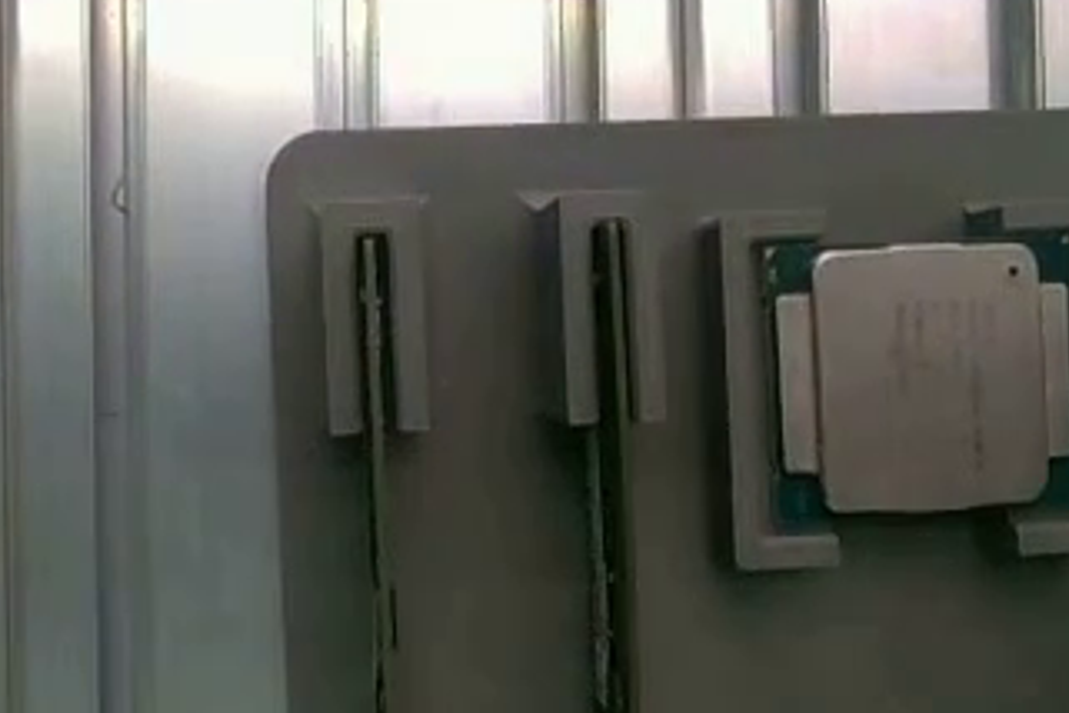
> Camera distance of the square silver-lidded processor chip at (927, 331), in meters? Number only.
0.21
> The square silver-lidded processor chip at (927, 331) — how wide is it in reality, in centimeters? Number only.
4
